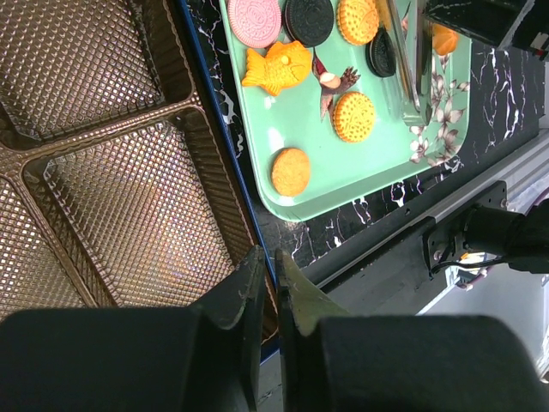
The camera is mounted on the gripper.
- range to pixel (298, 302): 86 mm
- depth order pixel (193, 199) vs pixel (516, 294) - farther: Pixel (516, 294)
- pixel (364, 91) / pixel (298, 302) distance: 296 mm
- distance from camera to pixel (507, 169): 527 mm
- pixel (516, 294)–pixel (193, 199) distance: 658 mm
